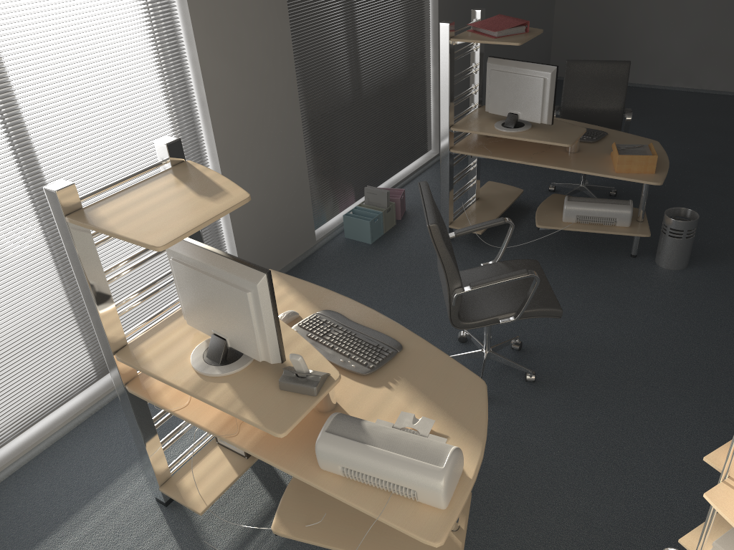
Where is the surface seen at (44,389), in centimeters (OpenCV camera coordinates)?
(-166, 59, 326)

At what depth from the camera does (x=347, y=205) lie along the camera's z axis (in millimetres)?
5225

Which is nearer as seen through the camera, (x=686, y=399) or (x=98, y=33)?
(x=98, y=33)

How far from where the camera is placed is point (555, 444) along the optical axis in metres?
3.05

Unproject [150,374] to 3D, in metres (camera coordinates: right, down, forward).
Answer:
(-0.78, 0.36, 2.30)

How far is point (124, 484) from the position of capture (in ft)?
9.89

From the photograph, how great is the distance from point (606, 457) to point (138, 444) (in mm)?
2106

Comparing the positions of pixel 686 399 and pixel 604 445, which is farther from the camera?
pixel 686 399

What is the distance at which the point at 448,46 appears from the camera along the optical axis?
4077mm

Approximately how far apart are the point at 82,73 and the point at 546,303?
249 centimetres

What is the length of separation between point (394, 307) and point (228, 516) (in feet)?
5.73

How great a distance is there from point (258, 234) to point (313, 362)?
2.13m

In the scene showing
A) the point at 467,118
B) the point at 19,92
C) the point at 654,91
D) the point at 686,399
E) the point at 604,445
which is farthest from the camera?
the point at 654,91

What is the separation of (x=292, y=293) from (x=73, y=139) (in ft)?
4.29

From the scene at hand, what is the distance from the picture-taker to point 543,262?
176 inches

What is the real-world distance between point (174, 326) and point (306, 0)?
8.68 feet

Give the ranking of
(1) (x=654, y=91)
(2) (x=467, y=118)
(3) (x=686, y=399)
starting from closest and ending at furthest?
(3) (x=686, y=399)
(2) (x=467, y=118)
(1) (x=654, y=91)

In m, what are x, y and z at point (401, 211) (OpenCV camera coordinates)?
(0.28, -0.52, 5.19)

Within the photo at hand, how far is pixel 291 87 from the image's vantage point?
4187mm

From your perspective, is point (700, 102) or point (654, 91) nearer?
point (700, 102)

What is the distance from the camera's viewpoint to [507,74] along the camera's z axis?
415 cm

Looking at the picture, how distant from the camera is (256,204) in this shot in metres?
4.18

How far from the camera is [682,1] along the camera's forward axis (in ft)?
23.5
